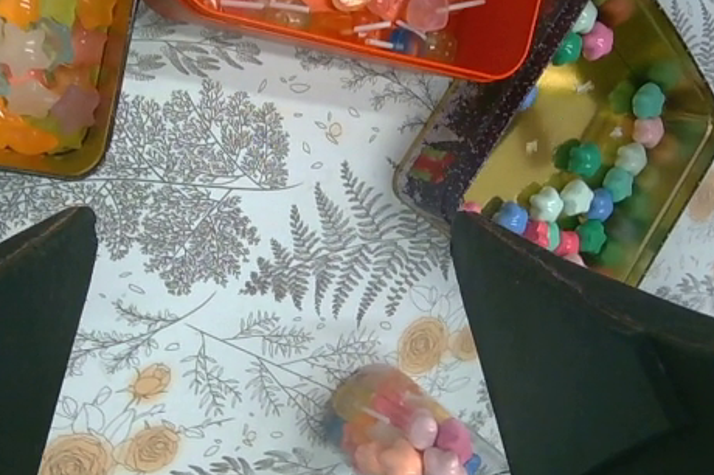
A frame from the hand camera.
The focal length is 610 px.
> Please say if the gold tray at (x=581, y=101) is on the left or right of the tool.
right
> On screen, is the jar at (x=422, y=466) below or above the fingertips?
below
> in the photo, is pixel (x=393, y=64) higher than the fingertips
yes
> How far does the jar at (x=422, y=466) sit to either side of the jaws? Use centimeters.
right: 7.6 cm
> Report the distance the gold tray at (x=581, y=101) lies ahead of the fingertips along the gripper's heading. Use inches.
7.9 in
